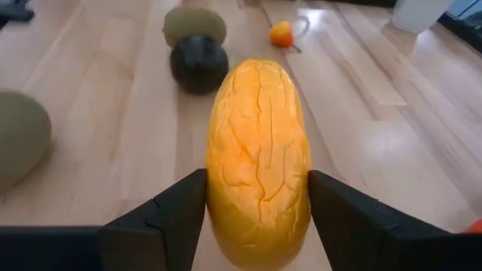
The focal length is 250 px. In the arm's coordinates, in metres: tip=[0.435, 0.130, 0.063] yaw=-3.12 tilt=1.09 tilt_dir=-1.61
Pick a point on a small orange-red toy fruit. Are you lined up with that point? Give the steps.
Small orange-red toy fruit: at (282, 38)
Going straight down, the gripper lands at: (263, 178)
Error right in the image ≈ 0.054 m
Error up in the image ≈ 0.259 m
Image right, in the arm's axes = (cos(yaw), sin(yaw)) = (cos(-3.12), sin(-3.12)) = (-1.000, -0.022)
Image up, in the arm's axes = (-sin(yaw), cos(yaw)) = (0.022, -1.000)
Move = error right * image right + error up * image up = 0.054 * (-1.000, -0.022) + 0.259 * (0.022, -1.000) = (-0.048, -0.260) m
New position = tip + move = (0.435, 0.130) + (-0.048, -0.260) = (0.387, -0.130) m
Distance to move = sqrt((-0.048)^2 + (-0.260)^2) = 0.264 m
Lined up (within 0.02 m)? 0.264 >= 0.02, so no
